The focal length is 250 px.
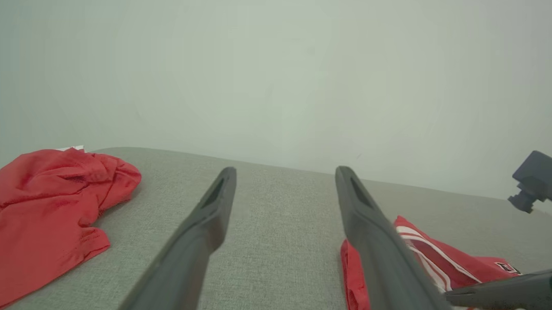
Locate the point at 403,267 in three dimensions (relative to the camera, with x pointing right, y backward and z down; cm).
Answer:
(3.3, -6.1, 2.9)

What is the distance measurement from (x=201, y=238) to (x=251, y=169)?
0.407 metres

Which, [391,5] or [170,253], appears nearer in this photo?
[170,253]

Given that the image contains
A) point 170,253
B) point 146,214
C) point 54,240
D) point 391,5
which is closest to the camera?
point 170,253

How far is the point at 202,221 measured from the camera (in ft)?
0.247

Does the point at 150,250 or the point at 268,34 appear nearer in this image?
the point at 150,250

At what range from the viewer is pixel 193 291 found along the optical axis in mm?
64

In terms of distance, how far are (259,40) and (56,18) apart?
460mm

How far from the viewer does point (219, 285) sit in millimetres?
231

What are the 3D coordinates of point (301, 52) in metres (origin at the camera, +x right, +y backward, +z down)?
(0.061, -0.584, -0.240)

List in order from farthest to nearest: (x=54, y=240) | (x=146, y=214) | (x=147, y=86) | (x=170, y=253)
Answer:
(x=147, y=86), (x=146, y=214), (x=54, y=240), (x=170, y=253)

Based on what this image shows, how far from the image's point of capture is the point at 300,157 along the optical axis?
67.1cm

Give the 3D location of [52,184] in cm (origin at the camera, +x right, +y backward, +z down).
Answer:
(-23.8, -26.0, 3.1)

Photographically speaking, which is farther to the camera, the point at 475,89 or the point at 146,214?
the point at 475,89

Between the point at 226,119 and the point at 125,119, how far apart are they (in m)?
0.257

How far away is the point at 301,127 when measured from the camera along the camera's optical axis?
64.3cm

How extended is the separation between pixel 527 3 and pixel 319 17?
0.496m

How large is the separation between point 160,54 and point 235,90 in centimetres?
18.7

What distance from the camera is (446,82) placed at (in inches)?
23.84

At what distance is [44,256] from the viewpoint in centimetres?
21.7

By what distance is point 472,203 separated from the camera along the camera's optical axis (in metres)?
0.492

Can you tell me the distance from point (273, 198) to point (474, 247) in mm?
303

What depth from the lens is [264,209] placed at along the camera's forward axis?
346mm
